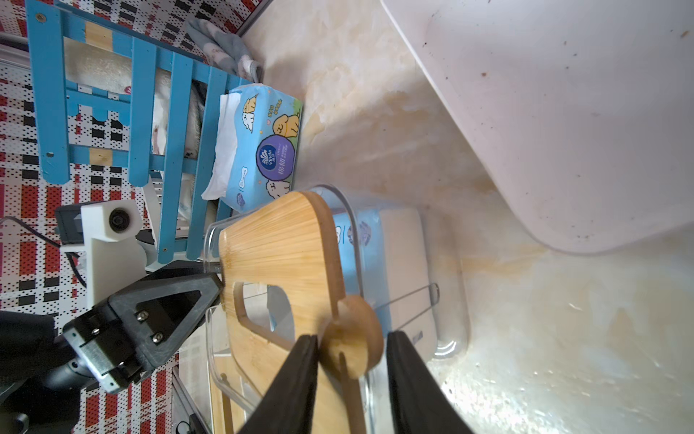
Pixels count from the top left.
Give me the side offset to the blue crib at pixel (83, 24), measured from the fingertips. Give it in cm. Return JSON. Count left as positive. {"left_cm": 26.9}
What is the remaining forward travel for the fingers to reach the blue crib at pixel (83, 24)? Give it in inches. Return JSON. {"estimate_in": 9.0}
